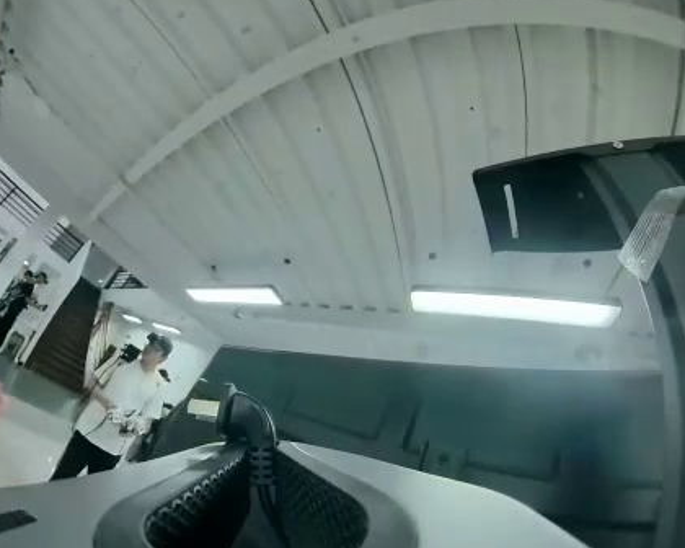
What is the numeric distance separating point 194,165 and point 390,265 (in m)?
1.58

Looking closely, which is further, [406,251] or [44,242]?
[44,242]

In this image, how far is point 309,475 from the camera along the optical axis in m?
0.07

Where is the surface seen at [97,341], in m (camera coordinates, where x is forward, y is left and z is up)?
(3.716, 5.509, -1.363)

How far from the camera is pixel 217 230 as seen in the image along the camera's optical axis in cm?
202.7

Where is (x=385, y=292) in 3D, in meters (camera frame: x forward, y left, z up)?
(2.173, -0.369, -0.154)

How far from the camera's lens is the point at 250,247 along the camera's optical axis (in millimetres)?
2134

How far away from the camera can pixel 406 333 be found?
250.3 centimetres

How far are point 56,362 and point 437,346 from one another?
6.47 meters

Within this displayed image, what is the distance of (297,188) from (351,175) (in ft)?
1.18

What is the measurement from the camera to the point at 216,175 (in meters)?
1.57

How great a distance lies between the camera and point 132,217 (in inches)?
80.36

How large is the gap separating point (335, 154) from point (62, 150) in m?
2.62

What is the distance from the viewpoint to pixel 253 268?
7.780 ft

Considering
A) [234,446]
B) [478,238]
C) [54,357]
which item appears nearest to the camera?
[234,446]

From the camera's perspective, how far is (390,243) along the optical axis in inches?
69.69

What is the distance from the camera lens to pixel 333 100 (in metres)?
1.14

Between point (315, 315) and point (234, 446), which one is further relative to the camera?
point (315, 315)

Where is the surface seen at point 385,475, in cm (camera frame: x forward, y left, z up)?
(6.6, -1.8, -6.3)

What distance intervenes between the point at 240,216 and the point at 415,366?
6.200 feet

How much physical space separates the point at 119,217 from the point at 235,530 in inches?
126.15

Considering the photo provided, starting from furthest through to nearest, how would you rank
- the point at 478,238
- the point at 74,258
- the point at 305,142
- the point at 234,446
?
the point at 74,258 → the point at 478,238 → the point at 305,142 → the point at 234,446
